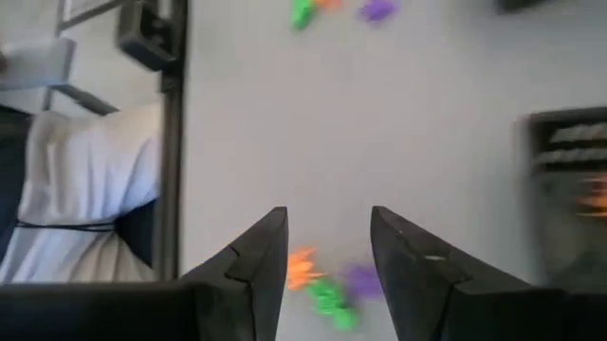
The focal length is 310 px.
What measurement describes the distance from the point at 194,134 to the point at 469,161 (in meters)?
0.218

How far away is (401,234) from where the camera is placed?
0.261ft

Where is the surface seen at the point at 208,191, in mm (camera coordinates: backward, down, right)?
(-257, 19, -78)

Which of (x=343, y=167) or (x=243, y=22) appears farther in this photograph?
(x=243, y=22)

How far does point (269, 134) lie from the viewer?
24.8cm

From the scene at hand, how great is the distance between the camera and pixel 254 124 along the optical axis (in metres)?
0.255

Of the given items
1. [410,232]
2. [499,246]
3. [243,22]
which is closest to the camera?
[410,232]

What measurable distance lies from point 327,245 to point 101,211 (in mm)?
272

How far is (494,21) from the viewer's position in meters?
0.206

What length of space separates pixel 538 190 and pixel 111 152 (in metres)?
0.381

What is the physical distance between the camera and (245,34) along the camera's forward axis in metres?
0.280

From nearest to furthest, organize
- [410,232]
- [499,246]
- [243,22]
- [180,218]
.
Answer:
[410,232] → [499,246] → [180,218] → [243,22]

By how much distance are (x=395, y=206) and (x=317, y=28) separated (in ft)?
0.519

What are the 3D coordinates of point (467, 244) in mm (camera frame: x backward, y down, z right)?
(-181, 45, 97)

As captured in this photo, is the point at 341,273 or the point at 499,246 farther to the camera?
the point at 341,273

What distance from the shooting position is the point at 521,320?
0.043 meters

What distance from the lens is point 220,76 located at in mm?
279

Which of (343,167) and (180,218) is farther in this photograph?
(180,218)

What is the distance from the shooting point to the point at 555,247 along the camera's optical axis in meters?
0.165

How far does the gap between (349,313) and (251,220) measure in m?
0.095

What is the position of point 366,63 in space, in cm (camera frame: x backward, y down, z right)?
(-23.2, -7.9, 4.8)

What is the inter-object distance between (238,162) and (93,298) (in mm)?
221

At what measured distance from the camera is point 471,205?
0.185 meters
